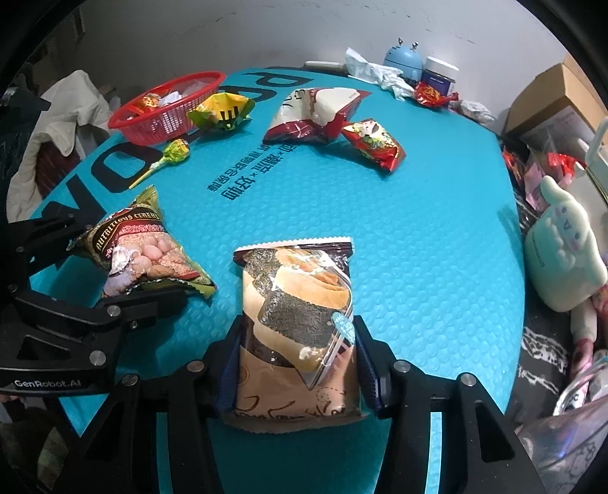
If you measured straight from pixel x=403, y=323 to pixel x=249, y=187 with a ruler, what would you get (centimeters)? Return JSON.
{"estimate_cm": 15.3}
What depth would a depth sensor at the camera report for pixel x=158, y=292 (centimeters)? Return JSON.
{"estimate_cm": 10.4}
What's the camera's distance to pixel x=276, y=86 (centimeters)? Return JSON.
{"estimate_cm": 33.6}
What's the z-distance of pixel x=403, y=323 from the camera (centimeters)? Return JSON.
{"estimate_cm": 12.2}
Let me know the depth of pixel x=454, y=399. Give it in centimeters. Return JSON.
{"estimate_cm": 5.8}
Of pixel x=249, y=187 and pixel x=361, y=455, which is a longer way from the camera? Return JSON.
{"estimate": "pixel x=249, y=187"}
camera to pixel x=334, y=290 distance pls
Give it in centimeters. Return JSON.
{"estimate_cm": 11.3}
Can you estimate how far pixel x=334, y=290 is from pixel x=158, y=292 (centimeters)? Return JSON.
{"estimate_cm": 9.0}
